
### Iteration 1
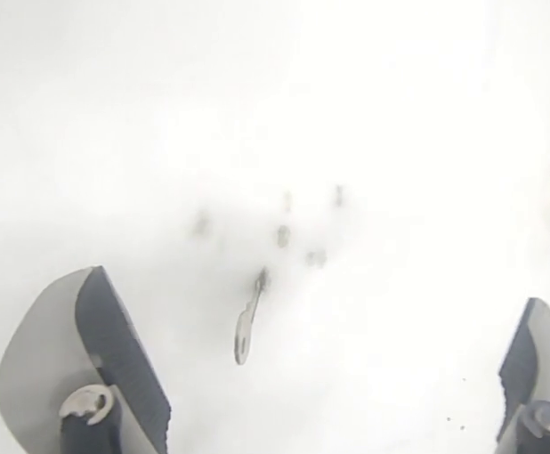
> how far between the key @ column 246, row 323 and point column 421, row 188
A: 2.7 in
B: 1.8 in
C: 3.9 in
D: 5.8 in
C

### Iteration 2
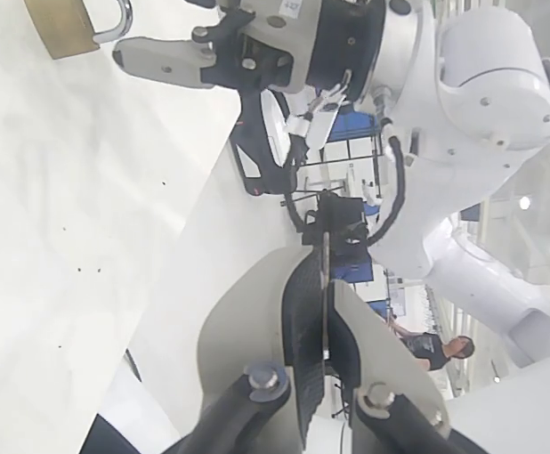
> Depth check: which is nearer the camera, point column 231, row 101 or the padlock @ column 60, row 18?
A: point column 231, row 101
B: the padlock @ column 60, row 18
B
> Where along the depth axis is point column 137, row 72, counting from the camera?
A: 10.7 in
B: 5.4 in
A
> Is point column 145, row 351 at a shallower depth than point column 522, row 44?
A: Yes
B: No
B

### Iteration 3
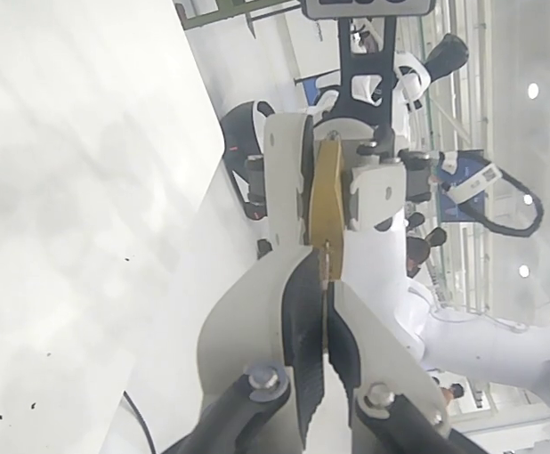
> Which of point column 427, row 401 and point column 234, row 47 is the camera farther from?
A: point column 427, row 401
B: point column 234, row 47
B
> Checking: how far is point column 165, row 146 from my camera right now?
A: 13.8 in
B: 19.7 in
B

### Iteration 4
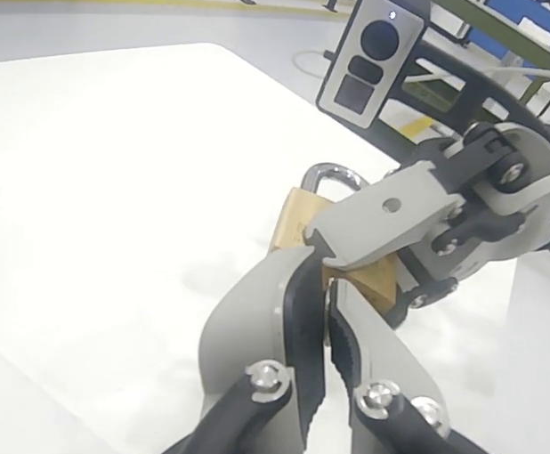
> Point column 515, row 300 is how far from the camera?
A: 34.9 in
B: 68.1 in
B
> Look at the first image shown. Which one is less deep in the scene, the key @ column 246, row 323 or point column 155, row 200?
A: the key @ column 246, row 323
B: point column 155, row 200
B
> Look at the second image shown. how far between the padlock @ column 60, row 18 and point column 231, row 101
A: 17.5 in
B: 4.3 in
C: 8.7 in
A
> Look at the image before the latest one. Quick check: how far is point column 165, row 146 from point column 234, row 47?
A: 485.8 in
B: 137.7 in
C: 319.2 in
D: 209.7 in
B
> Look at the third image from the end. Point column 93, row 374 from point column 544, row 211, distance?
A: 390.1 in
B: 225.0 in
B
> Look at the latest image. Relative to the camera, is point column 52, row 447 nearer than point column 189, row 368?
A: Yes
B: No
A
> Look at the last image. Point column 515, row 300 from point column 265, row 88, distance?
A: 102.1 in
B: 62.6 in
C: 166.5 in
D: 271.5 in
B
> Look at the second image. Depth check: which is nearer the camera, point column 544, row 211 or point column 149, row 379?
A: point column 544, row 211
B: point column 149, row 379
B
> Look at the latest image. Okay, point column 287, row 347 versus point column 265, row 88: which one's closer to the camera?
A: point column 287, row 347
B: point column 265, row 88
A
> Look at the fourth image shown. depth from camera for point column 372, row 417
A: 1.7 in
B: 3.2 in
B
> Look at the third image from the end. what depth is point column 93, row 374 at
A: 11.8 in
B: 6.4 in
A
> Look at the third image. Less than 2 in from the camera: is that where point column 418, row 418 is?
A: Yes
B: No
B
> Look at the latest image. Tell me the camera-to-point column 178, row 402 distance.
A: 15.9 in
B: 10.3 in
B
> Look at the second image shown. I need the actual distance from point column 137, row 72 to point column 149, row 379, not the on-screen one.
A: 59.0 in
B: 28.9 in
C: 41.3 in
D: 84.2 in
A
